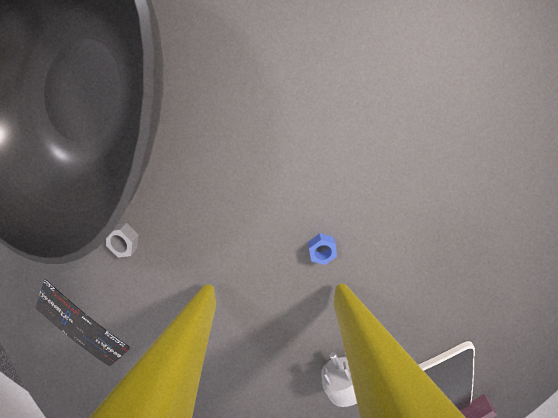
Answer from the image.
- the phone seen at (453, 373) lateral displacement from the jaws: 15.6 centimetres to the right
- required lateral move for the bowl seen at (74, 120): left
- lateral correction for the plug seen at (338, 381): right
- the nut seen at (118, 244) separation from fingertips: 9.0 centimetres
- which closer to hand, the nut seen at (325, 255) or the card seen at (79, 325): the nut
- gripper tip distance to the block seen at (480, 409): 32.4 centimetres
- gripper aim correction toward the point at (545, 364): 37.4 centimetres to the right, then 18.7 centimetres down
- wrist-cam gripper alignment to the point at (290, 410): 1.3 centimetres to the right, then 15.5 centimetres down
